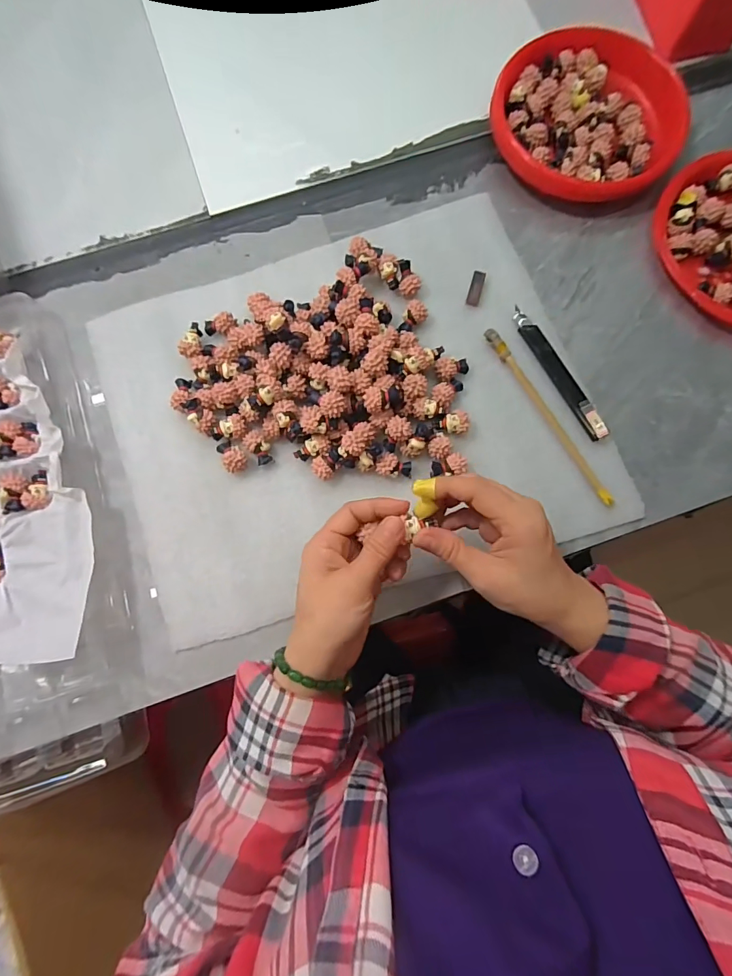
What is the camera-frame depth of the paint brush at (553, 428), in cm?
36.0
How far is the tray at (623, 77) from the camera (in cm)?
41.1
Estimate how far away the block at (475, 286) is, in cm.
38.8
